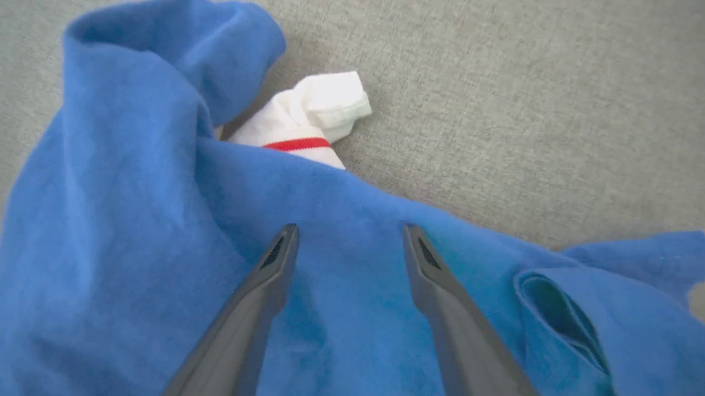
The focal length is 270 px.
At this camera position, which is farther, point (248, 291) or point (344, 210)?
point (344, 210)

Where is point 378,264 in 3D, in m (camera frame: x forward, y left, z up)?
(0.112, -0.012, -0.029)

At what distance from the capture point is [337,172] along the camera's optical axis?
11.2cm

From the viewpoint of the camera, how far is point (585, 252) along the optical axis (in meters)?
0.120

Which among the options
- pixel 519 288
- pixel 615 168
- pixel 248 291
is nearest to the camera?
pixel 248 291

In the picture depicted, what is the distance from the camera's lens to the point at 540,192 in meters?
0.128

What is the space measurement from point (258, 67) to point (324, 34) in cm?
4.1

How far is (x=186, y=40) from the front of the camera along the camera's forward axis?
0.116m

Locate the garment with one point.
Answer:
(138, 219)

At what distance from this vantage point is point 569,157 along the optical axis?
12.8 cm

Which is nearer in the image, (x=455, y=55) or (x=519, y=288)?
(x=519, y=288)

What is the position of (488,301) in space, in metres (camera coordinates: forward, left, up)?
(0.112, -0.058, -0.044)

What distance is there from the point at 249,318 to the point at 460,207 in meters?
0.103

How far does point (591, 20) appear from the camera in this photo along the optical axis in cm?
13.1

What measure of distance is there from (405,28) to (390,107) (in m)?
0.042

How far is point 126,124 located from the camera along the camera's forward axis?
9.4 cm

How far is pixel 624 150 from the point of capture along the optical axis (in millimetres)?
127

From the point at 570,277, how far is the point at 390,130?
0.097 m
